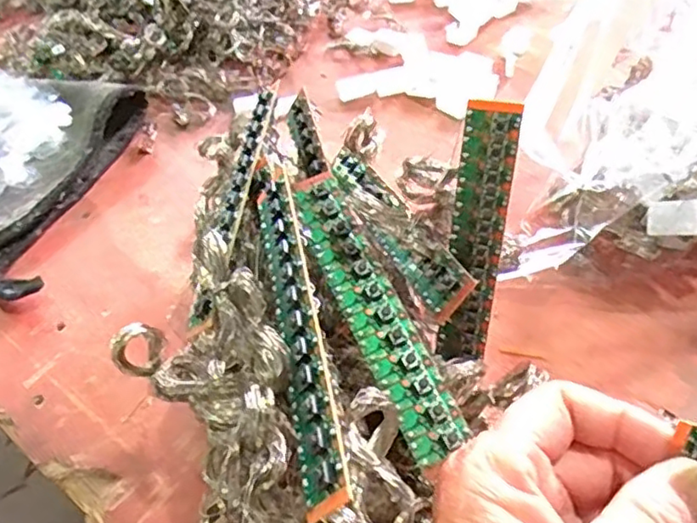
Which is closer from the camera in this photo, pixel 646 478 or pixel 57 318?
pixel 646 478

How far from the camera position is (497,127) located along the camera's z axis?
0.237 metres

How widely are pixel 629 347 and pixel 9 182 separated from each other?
40.1 centimetres

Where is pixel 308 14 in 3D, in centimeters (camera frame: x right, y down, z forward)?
(-3.8, -23.1, 58.2)

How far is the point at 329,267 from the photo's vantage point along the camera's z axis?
0.802 feet

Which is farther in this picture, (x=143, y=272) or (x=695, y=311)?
(x=143, y=272)

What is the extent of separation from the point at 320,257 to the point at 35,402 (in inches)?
7.06

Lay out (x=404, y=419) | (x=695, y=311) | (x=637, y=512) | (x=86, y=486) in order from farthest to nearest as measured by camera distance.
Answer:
(x=695, y=311), (x=86, y=486), (x=404, y=419), (x=637, y=512)

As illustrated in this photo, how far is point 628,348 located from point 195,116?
34.3 cm

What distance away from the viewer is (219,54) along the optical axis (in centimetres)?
53.7

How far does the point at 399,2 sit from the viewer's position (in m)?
0.618

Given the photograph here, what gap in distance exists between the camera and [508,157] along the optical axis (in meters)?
0.241

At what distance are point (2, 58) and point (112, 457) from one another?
0.449 metres

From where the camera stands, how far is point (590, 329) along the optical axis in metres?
0.329

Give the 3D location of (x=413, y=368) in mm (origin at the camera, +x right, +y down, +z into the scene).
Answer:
(23, 38, 222)

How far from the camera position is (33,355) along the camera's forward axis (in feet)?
1.095

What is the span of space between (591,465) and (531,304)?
5.78 inches

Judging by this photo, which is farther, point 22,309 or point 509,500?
point 22,309

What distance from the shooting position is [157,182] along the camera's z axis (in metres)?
0.436

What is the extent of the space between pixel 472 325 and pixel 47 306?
0.242 m

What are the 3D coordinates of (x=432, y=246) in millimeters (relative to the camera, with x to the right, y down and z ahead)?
(34, -6, 253)

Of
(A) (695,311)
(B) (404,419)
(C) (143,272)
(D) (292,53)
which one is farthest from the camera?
(D) (292,53)

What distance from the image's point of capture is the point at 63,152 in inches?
17.48
